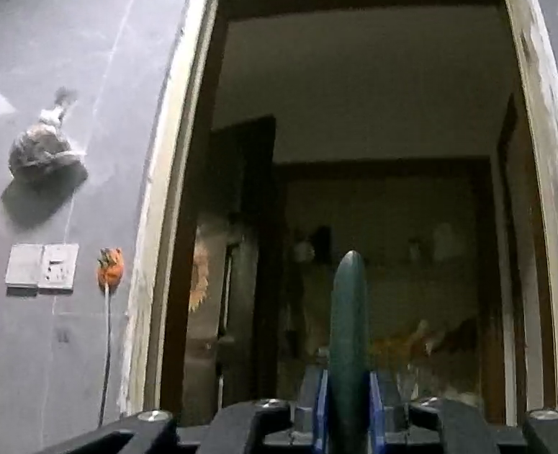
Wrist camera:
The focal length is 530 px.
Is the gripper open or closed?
Closed around an object.
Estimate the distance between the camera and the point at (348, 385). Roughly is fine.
About 0.1 m.
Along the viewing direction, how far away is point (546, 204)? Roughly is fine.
About 0.9 m.
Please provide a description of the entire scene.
A gripper at the bottom of the view holds a long dark green object upright before a doorway with a worn, pale frame. Beyond the doorway is a dimly lit room with indistinct items towards the back. On the grey wall to the left are a hanging plastic bag, a white switch and socket panel, and an orange object with a cord or stem below it.
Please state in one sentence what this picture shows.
The picture shows a long dark green object, resembling a cucumber, held upright by a gripper in front of an open doorway to a dim room.
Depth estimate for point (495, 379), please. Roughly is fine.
About 1.8 m.
